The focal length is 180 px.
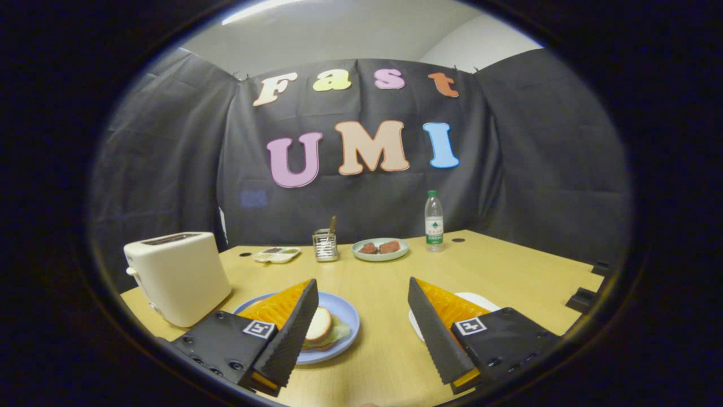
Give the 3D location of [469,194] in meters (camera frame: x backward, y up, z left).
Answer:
(-0.901, 0.100, -0.556)

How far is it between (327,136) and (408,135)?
0.43 meters

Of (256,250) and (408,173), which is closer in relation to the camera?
(256,250)

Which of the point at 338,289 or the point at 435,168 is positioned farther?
the point at 435,168

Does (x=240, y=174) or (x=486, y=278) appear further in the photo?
(x=240, y=174)

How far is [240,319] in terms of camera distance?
0.06 m

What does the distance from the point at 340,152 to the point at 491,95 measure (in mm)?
1200

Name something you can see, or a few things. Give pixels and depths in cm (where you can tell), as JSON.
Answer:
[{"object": "divided dish", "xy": [276, 255], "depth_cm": 61.7}, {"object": "leafy greens", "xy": [340, 329], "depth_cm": 20.2}, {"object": "white tray", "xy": [477, 299], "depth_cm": 24.7}, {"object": "small wire holder", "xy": [326, 245]}, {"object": "green plate", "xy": [379, 249], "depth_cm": 64.6}, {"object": "water bottle", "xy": [434, 220]}]

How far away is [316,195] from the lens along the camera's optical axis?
89.7cm

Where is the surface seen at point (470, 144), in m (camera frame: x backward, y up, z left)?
(-0.900, 0.445, -0.603)

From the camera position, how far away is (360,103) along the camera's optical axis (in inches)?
34.76

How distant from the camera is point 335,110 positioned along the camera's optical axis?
0.88 meters

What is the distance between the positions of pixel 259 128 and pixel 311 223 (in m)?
0.72

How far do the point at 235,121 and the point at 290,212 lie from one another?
800mm

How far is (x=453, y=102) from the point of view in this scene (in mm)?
910

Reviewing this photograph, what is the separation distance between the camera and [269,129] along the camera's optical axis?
853 millimetres

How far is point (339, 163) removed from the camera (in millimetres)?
898

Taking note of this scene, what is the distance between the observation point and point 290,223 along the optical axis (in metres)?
0.89
